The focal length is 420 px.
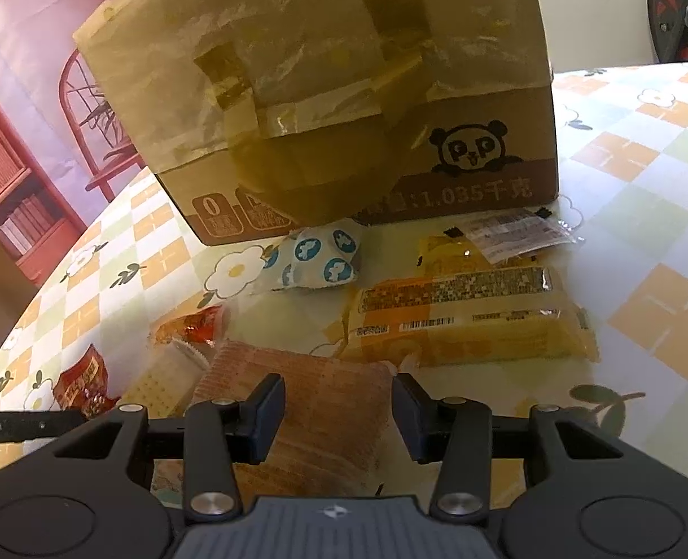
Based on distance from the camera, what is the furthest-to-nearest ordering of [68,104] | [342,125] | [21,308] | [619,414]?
[21,308] → [68,104] → [342,125] → [619,414]

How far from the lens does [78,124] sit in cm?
85.8

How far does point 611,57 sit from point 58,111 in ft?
6.031

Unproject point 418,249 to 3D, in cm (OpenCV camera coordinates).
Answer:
(4.7, -1.9, 26.4)

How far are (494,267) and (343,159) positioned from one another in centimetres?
10.6

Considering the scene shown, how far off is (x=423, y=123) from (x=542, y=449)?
7.24 inches

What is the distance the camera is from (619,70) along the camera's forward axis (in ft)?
1.142

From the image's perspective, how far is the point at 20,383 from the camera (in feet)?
1.088

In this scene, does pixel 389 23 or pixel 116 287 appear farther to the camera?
pixel 116 287

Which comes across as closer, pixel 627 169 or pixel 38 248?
pixel 627 169

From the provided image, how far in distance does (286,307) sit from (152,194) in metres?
0.366

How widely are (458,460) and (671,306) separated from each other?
175 mm

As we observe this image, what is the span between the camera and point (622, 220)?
0.214 m

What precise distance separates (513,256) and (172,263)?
0.972 ft

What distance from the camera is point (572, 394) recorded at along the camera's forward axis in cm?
16.1

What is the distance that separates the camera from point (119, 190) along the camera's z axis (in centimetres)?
99.6

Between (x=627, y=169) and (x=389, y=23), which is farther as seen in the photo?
(x=627, y=169)

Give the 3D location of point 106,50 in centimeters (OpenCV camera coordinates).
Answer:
(-16.0, -15.6, 22.1)

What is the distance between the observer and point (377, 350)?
7.56 inches

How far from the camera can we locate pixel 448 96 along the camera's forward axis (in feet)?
0.676

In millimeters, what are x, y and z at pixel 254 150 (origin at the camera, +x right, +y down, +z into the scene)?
(-56, -81, 251)

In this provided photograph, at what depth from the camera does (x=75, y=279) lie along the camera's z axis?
437 mm

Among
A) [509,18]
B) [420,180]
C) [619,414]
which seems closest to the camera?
[619,414]
